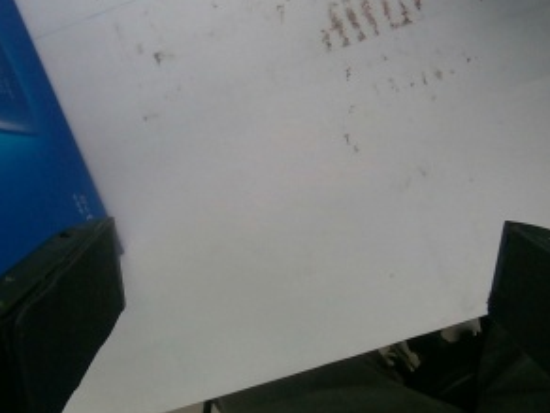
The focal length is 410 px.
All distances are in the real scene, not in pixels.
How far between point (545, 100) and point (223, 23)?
233 mm

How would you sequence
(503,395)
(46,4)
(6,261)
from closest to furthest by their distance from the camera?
(6,261) < (46,4) < (503,395)

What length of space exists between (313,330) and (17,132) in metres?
0.241

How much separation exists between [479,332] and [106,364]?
1.659ft

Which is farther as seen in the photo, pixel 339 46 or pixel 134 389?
pixel 134 389

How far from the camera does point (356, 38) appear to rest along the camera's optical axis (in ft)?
0.931

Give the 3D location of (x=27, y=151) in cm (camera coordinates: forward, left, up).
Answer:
(22.7, 14.0, 3.1)

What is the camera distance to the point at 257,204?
11.87 inches

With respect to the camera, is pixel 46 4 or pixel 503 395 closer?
pixel 46 4

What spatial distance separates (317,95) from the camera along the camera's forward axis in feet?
0.950

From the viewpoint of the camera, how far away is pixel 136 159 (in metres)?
0.295

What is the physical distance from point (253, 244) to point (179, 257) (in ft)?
0.185

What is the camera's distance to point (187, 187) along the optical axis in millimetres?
299

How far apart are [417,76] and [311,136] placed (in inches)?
3.32

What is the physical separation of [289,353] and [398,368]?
0.391 metres

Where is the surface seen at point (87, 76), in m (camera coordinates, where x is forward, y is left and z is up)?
(0.285, 0.133, 0.092)

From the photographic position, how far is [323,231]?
0.305 meters

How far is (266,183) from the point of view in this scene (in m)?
0.299

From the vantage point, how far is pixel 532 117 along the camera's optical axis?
0.294 meters

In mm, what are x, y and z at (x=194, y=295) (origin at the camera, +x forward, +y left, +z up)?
(312, 62, -68)

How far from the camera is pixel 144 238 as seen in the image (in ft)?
0.998

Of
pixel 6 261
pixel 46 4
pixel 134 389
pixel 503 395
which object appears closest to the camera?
pixel 6 261
